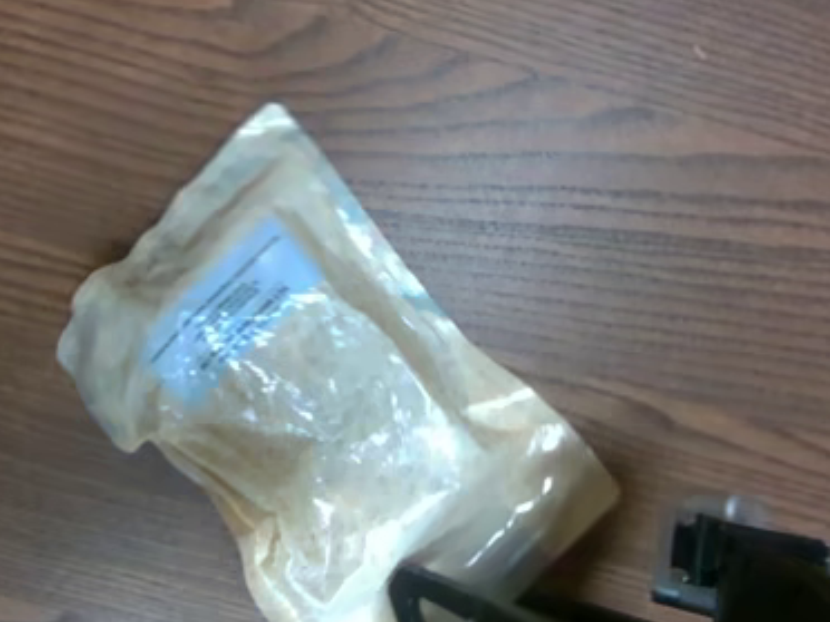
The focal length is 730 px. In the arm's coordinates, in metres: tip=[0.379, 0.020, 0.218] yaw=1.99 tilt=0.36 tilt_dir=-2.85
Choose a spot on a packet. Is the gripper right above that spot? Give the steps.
Packet: at (264, 351)
Where the gripper would land: (302, 361)
Offset right in the image ≈ -0.016 m
Offset up in the image ≈ 0.004 m
Image right, in the arm's axes = (cos(yaw), sin(yaw)) = (cos(1.99), sin(1.99)) = (-0.407, 0.913)
Image up, in the arm's axes = (-sin(yaw), cos(yaw)) = (-0.913, -0.407)
Move = offset right × image right + offset up × image up = -0.016 × (-0.407, 0.913) + 0.004 × (-0.913, -0.407) = (0.003, -0.016) m
Target = tip + move = (0.379, 0.020) + (0.003, -0.016) = (0.382, 0.004) m
Distance to move = √(0.003² + (-0.016)²) = 0.016 m
Lined up (within 0.02 m)? 0.016 < 0.02, so yes
